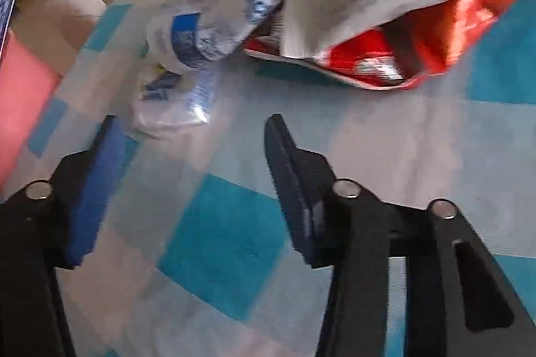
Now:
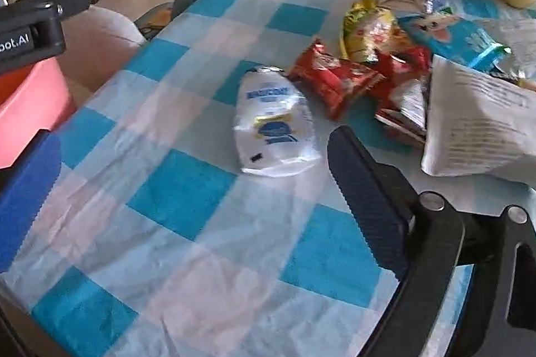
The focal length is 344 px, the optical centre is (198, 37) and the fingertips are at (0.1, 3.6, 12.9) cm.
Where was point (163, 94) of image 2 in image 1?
[104, 64]
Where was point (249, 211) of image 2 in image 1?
[143, 182]
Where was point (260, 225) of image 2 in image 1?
[149, 198]
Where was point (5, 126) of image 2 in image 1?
out of view
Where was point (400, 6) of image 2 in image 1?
out of view
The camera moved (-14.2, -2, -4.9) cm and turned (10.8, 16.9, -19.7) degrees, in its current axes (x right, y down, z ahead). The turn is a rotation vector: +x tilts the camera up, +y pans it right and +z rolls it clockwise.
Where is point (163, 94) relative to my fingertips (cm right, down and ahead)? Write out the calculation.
In image 1: (104, 64)
Lens distortion: small
Corrected for the turn = (104, 64) rotated by (-10.8, -16.9, 19.7) degrees = (-38, 80)
Shift in x = -38 − 163 = -201 px
Pixels from centre = -38 − 198 = -236 px
Depth = (focal length × move right − pixels from centre × move ahead) / shift = (344 × (-14.2) − (-236) × (-4.9)) / (-201) = (-4884.8 − 1156.4) / (-201) = -6041.2 / (-201) = 30.1 cm
Right of the camera = (x − centre x) × depth / focal length = (163 − 198) × 30.1 / 344 = -3.1 cm
Down from the camera = (y − centre y) × depth / focal length = (94 − 37) × 30.1 / 344 = 5.0 cm
From the fingertips = (right, down, depth) − fingertips = (-3.1, 5.0, 30.1) − (0.1, 3.6, 12.9) = (-3.2, 1.4, 17.2) cm
Between the fingers? no
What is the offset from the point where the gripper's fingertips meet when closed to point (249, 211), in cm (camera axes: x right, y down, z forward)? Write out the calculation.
In image 1: (143, 182)
Lens distortion: significant, but it mostly cancels in the depth
Corrected for the turn = (143, 182) rotated by (-10.8, -16.9, 19.7) degrees = (-53, 236)
Shift in x = -53 − 249 = -302 px
Pixels from centre = -53 − 198 = -251 px
Depth = (focal length × move right − pixels from centre × move ahead) / shift = (344 × (-14.2) − (-251) × (-4.9)) / (-302) = (-4884.8 − 1229.9) / (-302) = -6114.7 / (-302) = 20.2 cm
Right of the camera ≈ 3.3 cm
Down from the camera ≈ 11.3 cm
From the fingertips = (right, down, depth) − fingertips = (3.3, 11.3, 20.2) − (0.1, 3.6, 12.9) = (3.2, 7.7, 7.3) cm
Between the fingers? no
